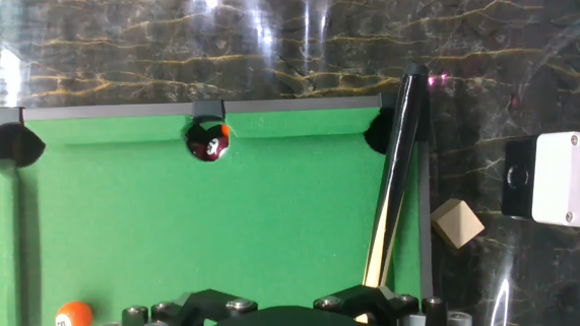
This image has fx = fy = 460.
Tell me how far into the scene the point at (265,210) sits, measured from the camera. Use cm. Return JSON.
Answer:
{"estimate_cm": 37}
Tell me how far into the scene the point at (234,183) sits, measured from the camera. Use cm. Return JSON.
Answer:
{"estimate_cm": 37}
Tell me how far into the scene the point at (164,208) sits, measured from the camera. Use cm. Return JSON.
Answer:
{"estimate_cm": 37}
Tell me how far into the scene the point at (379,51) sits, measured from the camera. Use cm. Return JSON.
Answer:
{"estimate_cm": 42}
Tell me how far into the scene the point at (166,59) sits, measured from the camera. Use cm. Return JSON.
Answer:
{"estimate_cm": 42}
